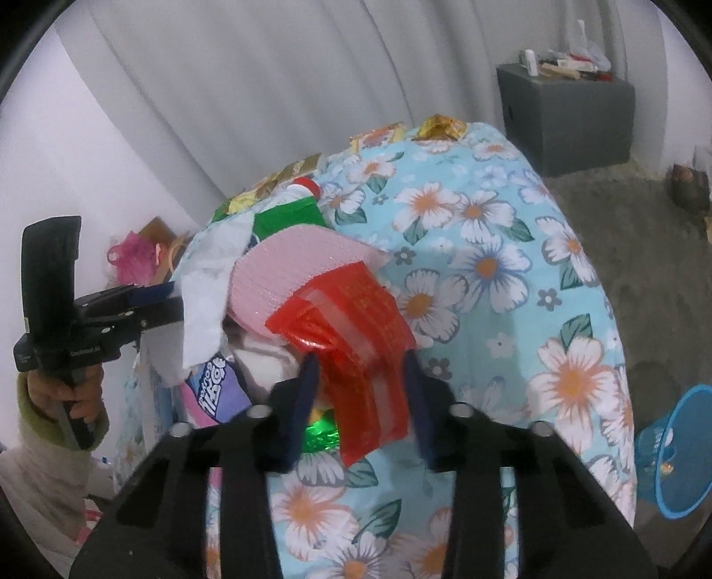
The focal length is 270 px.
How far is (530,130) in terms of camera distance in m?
0.753

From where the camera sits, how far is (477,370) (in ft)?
0.508

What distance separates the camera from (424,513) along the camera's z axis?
0.381 ft

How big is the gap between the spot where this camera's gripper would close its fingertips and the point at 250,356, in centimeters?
6.7

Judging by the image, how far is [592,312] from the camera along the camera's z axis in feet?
0.461

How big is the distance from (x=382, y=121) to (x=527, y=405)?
1100mm

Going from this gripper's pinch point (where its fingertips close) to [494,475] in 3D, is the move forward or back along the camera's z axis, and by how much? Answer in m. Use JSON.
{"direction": "back", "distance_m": 0.079}

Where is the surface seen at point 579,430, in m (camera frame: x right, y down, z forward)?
(0.124, 0.077, 0.107)

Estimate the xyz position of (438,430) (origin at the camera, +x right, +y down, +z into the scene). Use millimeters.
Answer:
(22, 39, 70)

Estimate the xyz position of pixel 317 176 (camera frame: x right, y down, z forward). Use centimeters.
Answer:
(-6.7, -17.6, 38.2)

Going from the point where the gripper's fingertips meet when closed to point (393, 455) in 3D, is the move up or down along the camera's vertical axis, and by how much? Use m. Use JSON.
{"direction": "down", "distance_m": 0.059}

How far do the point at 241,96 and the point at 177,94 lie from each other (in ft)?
1.054

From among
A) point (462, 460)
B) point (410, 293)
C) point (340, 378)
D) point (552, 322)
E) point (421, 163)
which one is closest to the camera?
point (462, 460)

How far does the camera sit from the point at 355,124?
95.0cm

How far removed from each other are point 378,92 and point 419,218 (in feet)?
2.993

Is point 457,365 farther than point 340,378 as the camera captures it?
Yes

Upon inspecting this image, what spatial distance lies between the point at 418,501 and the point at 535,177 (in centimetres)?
31.4

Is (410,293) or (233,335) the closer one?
(233,335)

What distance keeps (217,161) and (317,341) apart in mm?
1315

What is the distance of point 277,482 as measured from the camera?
0.155 m

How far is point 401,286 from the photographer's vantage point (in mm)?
213

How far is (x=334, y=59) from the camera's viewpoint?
727mm

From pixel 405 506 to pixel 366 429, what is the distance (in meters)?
0.060

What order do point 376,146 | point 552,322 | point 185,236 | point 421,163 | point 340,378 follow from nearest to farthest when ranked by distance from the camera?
point 340,378 < point 552,322 < point 421,163 < point 376,146 < point 185,236

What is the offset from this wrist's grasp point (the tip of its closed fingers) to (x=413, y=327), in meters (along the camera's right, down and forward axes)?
(0.035, -0.014, 0.060)

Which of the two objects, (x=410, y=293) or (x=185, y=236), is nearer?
(x=410, y=293)

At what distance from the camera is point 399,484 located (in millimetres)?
132
